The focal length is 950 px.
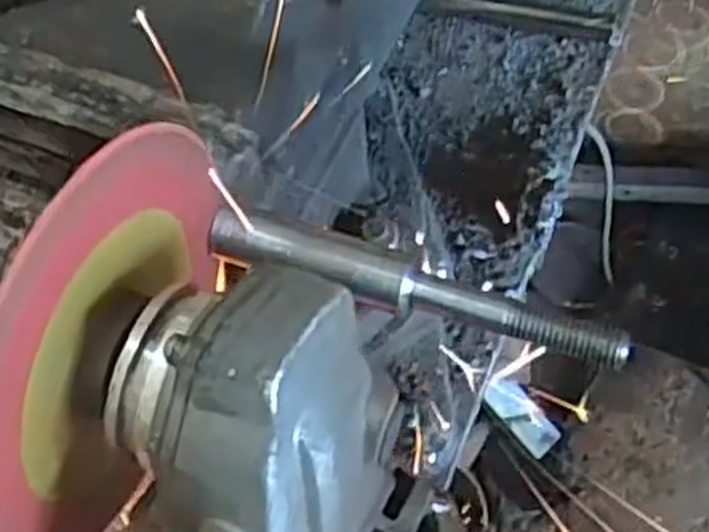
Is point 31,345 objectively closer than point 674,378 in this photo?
Yes

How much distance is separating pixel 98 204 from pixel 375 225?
0.23 meters

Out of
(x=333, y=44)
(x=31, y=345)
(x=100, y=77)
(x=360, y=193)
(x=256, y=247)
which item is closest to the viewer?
(x=31, y=345)

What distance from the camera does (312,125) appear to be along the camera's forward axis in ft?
1.14

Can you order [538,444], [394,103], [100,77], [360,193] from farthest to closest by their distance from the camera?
[538,444] > [394,103] > [360,193] > [100,77]

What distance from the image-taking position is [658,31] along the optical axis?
1312mm

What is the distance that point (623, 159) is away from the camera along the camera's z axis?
148.8cm

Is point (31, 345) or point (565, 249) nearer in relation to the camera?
point (31, 345)

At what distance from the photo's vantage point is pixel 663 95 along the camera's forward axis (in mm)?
1404

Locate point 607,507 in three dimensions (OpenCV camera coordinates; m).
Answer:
(0.351, 0.334, 1.315)

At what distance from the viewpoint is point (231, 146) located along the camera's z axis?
0.26 meters

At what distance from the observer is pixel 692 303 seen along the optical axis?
136.8cm

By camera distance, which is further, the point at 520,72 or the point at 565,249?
the point at 565,249

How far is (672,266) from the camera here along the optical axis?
4.550ft

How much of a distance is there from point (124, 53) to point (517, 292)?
0.24 metres

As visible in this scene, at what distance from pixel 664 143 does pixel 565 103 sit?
1.00 m

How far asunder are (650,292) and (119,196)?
4.220ft

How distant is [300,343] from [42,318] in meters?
0.05

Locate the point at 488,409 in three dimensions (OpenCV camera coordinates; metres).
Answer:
(0.178, 0.190, 1.253)

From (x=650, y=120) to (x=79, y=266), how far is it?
1.38 metres

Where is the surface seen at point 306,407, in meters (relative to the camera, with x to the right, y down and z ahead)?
(-0.009, 0.027, 0.183)

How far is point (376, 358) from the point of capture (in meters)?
0.42

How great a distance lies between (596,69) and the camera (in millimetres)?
530
